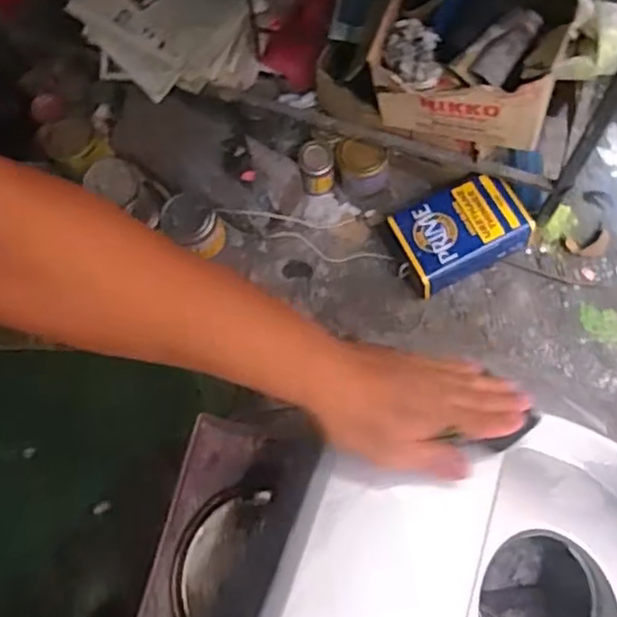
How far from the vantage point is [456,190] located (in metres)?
1.35

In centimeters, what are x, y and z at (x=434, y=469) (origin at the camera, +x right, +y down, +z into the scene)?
(9.3, 11.2, 50.3)

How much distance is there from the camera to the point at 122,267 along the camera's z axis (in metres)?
0.42

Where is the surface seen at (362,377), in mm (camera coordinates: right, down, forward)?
(41, 46, 499)

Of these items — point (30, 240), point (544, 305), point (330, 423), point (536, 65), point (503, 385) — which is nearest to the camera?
point (30, 240)

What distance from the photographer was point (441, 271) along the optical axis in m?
1.32

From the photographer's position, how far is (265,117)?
4.659 ft

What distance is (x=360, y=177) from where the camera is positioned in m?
1.41

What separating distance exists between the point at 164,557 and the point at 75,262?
1.173ft

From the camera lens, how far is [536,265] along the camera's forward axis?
54.93 inches

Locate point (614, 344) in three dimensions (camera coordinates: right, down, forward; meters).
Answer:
(0.618, 0.068, 1.345)

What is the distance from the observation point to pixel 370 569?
50.7cm

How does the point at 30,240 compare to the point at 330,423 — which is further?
the point at 330,423

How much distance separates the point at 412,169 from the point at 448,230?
181mm

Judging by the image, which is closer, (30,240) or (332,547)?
(30,240)

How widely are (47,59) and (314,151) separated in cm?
63.4

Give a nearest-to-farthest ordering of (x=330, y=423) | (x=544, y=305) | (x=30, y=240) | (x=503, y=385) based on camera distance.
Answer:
(x=30, y=240) → (x=330, y=423) → (x=503, y=385) → (x=544, y=305)

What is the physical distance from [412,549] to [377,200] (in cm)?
106.2

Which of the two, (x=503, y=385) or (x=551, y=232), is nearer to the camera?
(x=503, y=385)

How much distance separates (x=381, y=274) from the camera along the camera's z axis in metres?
1.44

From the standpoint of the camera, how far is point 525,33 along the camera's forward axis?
3.400 ft

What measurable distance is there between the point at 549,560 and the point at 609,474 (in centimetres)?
9.7

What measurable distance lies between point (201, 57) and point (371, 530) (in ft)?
3.64
